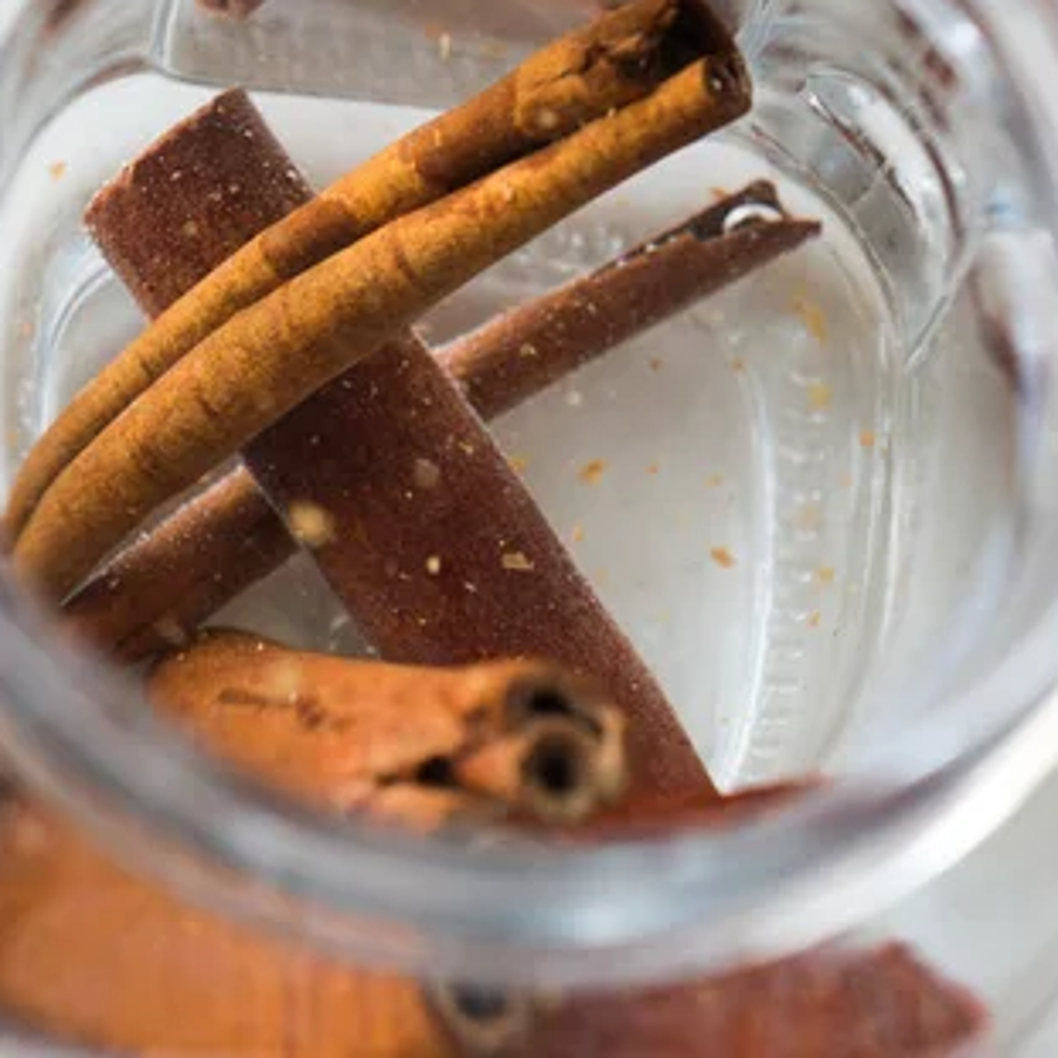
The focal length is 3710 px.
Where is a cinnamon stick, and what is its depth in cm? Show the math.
Pixel: (484, 379)
Edges: (69, 610), (777, 202)
Apparent size = √((777 - 69)² + (610 - 202)²) = 817 px
Actual size ≈ 6.2 cm
Depth = focal length × actual size / apparent size = 3710 × 6.2 / 817 = 28.2 cm
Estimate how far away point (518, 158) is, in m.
0.26
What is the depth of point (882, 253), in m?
0.29
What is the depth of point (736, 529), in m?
0.29
